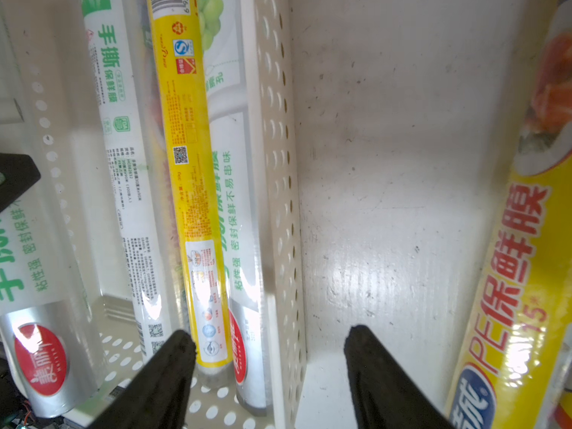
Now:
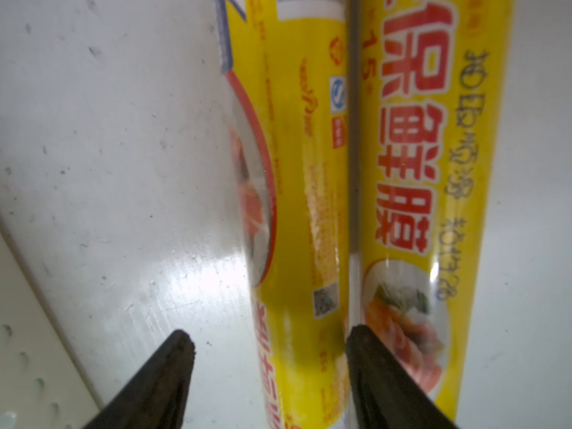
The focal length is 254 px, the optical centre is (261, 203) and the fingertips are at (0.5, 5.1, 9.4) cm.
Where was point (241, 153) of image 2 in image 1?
out of view
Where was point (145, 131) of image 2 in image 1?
[437, 57]
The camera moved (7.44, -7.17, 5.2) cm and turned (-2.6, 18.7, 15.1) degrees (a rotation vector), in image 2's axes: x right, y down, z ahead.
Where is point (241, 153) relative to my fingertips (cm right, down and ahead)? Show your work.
Same point in image 1: out of view, so can't triangulate
Estimated depth ≈ 7.6 cm
Right of the camera = (x - centre x) · depth / focal length = (241 - 261) · 7.6 / 254 = -0.6 cm
Down from the camera = (y - centre y) · depth / focal length = (153 - 203) · 7.6 / 254 = -1.5 cm
Offset = (right, down, depth) - fingertips = (-0.6, -1.5, 7.6) - (0.5, 5.1, 9.4) = (-1.1, -6.6, -1.8) cm
Between the fingers? no
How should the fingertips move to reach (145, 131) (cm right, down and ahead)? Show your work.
Same point in image 1: (437, 57)
Lens distortion: small
Corrected for the turn = (437, 57) rotated by (2.6, -18.7, -15.1) degrees = (299, 34)
Parallax in x = 299 - 145 = 154 px
Pixels from centre = 299 - 261 = 38 px
Depth = (focal length · move right - pixels from centre · move ahead) / parallax = (254 · 7.44 - 38 · 5.2) / 154 = (1889.76 - 197.6) / 154 = 1692.16 / 154 = 11.0 cm
Right of the camera ≈ -5.1 cm
Down from the camera ≈ -2.9 cm
Offset = (right, down, depth) - fingertips = (-5.1, -2.9, 11.0) - (0.5, 5.1, 9.4) = (-5.6, -8.0, 1.6) cm
Between the fingers? no
